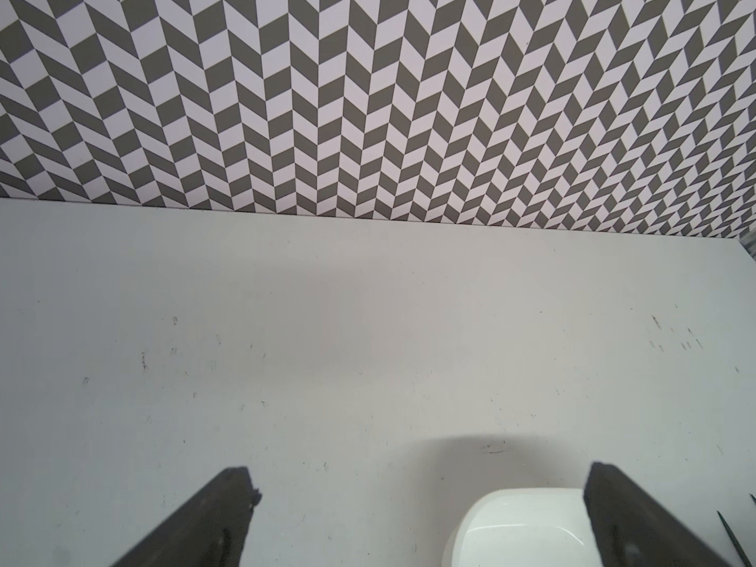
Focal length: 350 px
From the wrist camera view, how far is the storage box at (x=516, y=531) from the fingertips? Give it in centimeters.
29.5cm away.
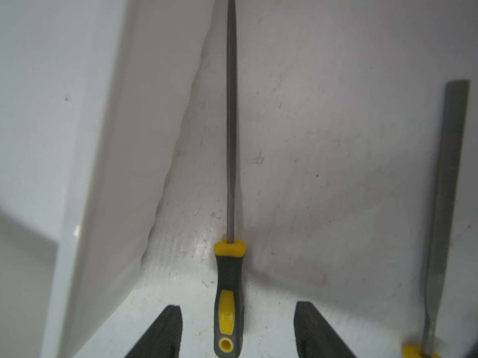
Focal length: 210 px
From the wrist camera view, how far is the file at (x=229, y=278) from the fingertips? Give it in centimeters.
1.8cm away.
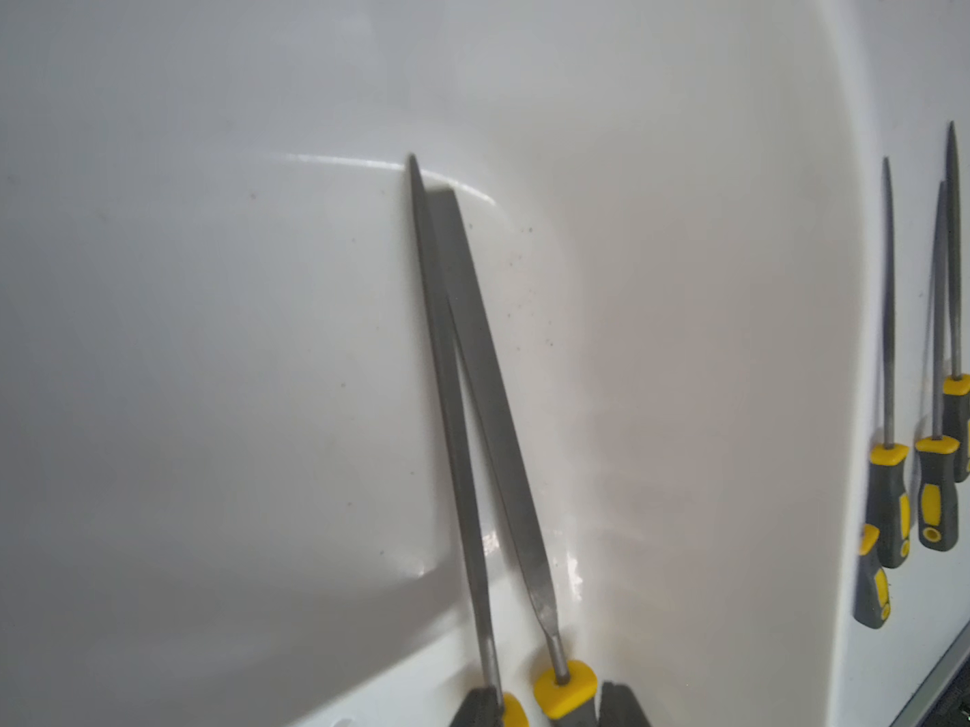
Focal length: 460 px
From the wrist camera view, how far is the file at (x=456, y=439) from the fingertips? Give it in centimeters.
5.0cm away.
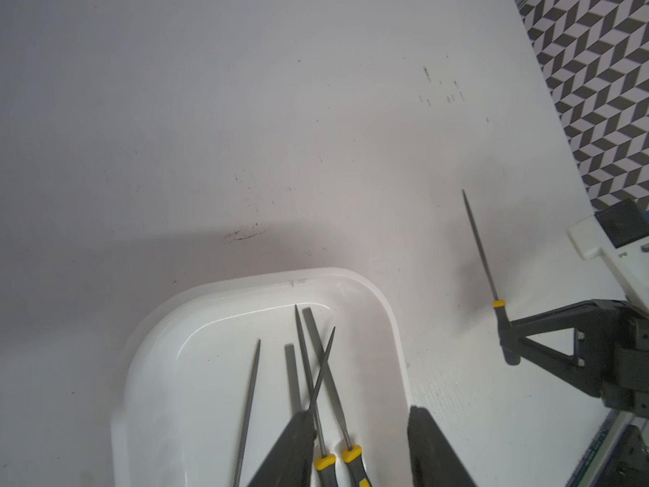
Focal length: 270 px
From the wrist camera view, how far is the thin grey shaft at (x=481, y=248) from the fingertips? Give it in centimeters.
33.7cm away.
